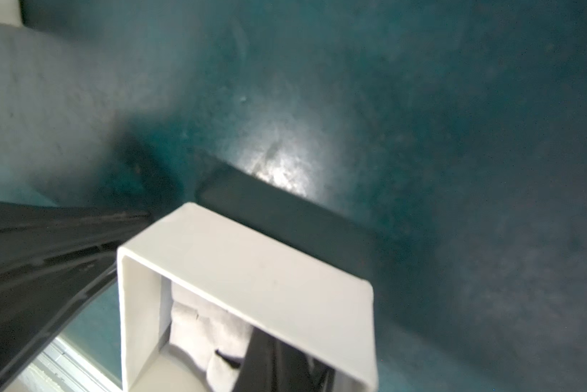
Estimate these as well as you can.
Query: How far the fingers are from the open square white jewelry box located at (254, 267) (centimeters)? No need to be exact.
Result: 3
